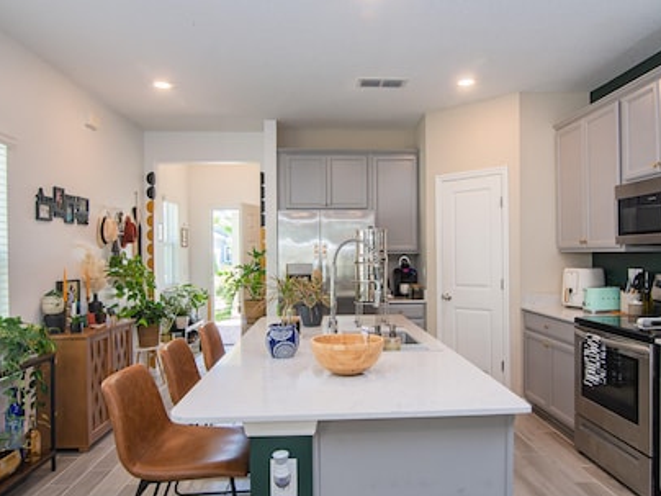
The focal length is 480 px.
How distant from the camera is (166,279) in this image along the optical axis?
23.8ft

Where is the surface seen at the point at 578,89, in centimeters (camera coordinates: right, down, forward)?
(211, -134, 403)

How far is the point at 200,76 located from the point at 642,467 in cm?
387

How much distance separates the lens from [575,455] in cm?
308

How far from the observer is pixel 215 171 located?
8.17 m

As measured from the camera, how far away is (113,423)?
1748 mm

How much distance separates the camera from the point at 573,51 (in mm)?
3276

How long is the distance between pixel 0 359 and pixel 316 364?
1.81 metres

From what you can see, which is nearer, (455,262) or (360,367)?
(360,367)

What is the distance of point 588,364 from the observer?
2.97 metres

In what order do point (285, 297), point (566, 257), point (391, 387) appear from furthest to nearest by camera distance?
point (566, 257), point (285, 297), point (391, 387)

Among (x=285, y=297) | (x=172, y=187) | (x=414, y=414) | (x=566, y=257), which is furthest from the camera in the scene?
(x=172, y=187)

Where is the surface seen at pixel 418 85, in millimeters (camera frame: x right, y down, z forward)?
(733, -1335, 3986)

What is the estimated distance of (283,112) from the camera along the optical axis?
4825 millimetres

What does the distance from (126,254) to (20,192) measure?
170cm

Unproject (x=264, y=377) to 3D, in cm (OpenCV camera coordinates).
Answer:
(-26, 52, 192)

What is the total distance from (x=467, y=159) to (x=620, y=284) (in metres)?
1.69

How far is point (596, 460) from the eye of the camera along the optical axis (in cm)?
291

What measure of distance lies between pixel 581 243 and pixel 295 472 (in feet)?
10.1

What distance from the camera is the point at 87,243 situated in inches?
162

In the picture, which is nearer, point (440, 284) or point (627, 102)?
point (627, 102)

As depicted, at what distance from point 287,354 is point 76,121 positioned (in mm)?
2939

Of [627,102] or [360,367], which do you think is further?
[627,102]
